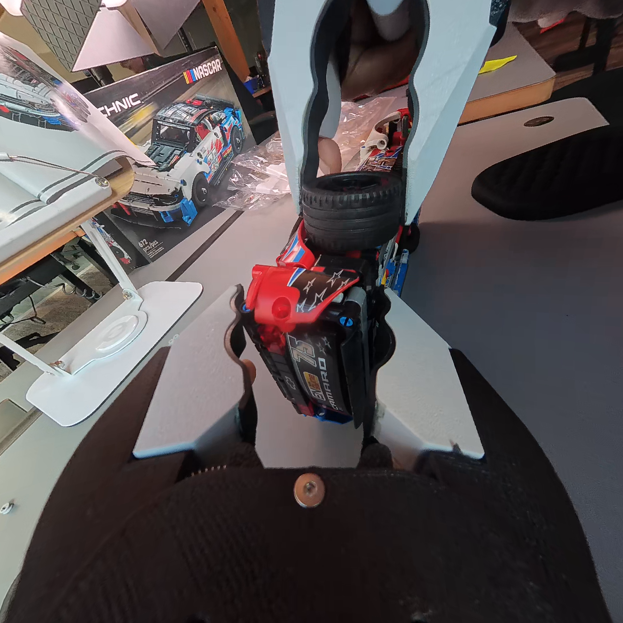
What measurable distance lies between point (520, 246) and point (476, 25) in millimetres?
217

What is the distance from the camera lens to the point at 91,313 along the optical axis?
0.463 metres

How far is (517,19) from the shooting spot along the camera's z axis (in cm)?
17.3

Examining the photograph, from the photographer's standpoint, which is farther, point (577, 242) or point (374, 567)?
point (577, 242)

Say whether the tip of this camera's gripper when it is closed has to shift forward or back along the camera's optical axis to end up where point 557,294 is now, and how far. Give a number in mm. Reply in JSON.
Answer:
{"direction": "forward", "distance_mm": 48}

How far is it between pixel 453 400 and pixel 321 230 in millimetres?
77

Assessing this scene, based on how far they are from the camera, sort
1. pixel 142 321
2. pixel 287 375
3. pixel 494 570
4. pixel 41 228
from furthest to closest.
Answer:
pixel 142 321, pixel 41 228, pixel 287 375, pixel 494 570

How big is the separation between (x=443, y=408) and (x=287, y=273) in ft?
0.228

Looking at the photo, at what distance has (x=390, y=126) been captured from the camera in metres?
0.204

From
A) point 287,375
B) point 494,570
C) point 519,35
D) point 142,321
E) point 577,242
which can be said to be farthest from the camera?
point 519,35

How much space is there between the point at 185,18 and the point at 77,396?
0.660 meters

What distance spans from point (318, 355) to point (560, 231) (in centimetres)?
27.9

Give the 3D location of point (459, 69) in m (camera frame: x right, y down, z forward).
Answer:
(0.051, -0.083, 0.089)

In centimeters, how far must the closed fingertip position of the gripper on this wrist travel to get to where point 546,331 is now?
17.1

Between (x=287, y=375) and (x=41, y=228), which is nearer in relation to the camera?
(x=287, y=375)

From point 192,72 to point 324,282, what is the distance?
0.657 metres

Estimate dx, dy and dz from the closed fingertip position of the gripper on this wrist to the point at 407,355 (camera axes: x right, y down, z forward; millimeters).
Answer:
(32, 29, -65)

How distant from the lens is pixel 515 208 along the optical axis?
268mm

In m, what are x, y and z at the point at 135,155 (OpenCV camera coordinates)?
(-0.268, -0.238, 0.399)

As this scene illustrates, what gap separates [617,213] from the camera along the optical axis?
0.235 metres

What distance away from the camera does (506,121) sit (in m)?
0.449

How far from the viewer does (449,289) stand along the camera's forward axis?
0.780 feet

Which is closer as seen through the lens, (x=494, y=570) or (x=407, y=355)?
(x=494, y=570)

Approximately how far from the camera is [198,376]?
79 mm

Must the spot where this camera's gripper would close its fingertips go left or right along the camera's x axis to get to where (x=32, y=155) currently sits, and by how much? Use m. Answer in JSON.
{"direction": "left", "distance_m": 0.276}

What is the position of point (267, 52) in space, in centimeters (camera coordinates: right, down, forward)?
(-1.8, -10.7, 10.8)

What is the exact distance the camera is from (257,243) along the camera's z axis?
440 mm
